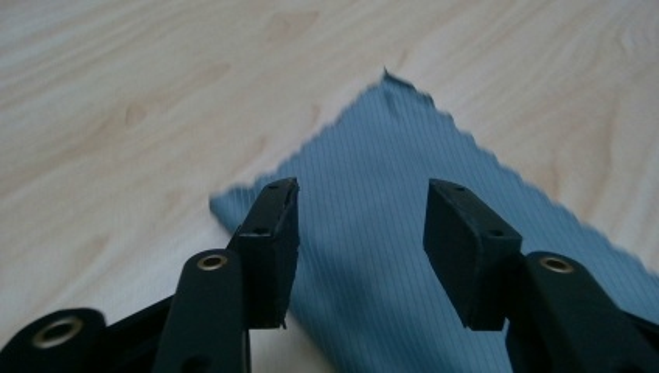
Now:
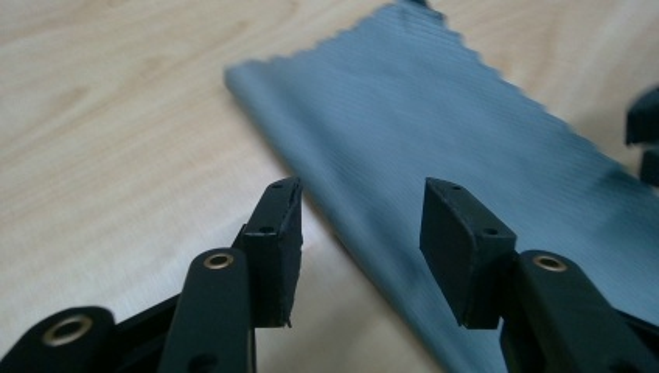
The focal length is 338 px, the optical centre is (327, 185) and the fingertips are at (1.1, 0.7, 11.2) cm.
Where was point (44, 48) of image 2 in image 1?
[65, 186]
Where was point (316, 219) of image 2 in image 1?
out of view
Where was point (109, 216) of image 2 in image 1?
out of view
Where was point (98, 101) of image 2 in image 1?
[119, 254]
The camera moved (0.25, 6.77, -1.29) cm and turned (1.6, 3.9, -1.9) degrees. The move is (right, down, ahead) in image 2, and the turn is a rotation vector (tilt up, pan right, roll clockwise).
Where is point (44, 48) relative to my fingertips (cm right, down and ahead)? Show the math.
Same point in image 1: (65, 186)
Lens distortion: small
With the camera's turn undone = (65, 186) rotated by (-1.6, -3.9, 1.9) degrees = (26, 186)
Disparity in y = 186 - 48 = 138 px
Pixels from centre = 186 - 185 = 1 px
Depth = (focal length * move down - pixels from centre * move ahead) / disparity = (338 * 6.77 - 1 * (-1.29)) / 138 = (2288.26 - (-1.29)) / 138 = 2289.55 / 138 = 16.6 cm
Right of the camera ~ -14.1 cm
Down from the camera ~ -6.8 cm
Offset = (right, down, depth) - fingertips = (-14.1, -6.8, 16.6) - (1.1, 0.7, 11.2) = (-15.2, -7.5, 5.4) cm
Would closing now pinch that exact spot? no
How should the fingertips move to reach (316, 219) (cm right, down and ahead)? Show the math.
Same point in image 1: out of view, so can't triangulate
Depth by eye ~ 12.6 cm
Right of the camera = (x - centre x) * depth / focal length = (316 - 327) * 12.6 / 338 = -0.4 cm
Down from the camera = (y - centre y) * depth / focal length = (219 - 185) * 12.6 / 338 = 1.3 cm
Offset = (right, down, depth) - fingertips = (-0.4, 1.3, 12.6) - (1.1, 0.7, 11.2) = (-1.5, 0.6, 1.4) cm
Would closing now pinch that exact spot? maybe
